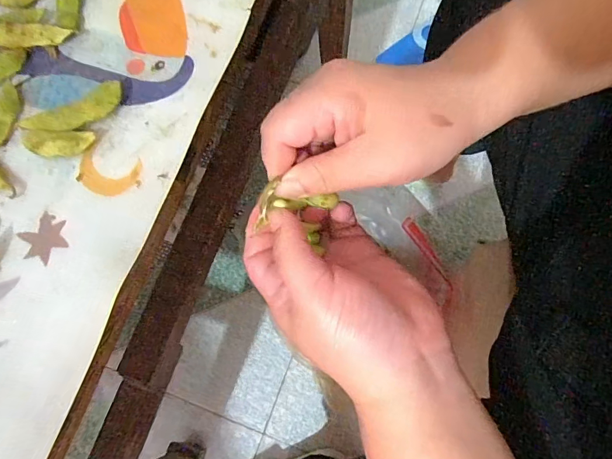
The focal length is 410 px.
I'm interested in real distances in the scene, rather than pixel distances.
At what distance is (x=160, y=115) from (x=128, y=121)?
16mm

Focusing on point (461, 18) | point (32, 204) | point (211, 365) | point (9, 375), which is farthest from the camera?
point (211, 365)

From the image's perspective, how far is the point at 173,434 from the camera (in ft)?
2.09

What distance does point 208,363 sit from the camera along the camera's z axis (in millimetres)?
664

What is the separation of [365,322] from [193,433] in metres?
0.58

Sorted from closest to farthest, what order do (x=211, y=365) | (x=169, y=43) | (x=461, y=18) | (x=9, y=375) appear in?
(x=9, y=375) → (x=169, y=43) → (x=461, y=18) → (x=211, y=365)

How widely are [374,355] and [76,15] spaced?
0.23m

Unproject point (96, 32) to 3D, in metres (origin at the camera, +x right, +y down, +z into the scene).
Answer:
(-0.109, -0.103, 0.216)

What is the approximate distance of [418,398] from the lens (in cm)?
17.6

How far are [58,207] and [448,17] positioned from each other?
0.36 m

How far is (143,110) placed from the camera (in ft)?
0.66

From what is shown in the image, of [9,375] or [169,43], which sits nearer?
[9,375]

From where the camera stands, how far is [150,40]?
21.3 centimetres

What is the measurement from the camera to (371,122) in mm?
191

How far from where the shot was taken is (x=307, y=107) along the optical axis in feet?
0.64

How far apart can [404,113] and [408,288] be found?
0.09m

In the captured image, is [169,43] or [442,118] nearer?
[442,118]

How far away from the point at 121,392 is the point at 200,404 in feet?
1.18

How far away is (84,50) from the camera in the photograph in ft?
0.70

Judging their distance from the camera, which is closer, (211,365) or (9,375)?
(9,375)

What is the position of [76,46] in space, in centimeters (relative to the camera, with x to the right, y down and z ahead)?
(-11.9, -9.5, 21.4)

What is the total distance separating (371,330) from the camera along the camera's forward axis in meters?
0.18

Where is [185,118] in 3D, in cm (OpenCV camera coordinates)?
(-5.8, -5.3, 19.9)
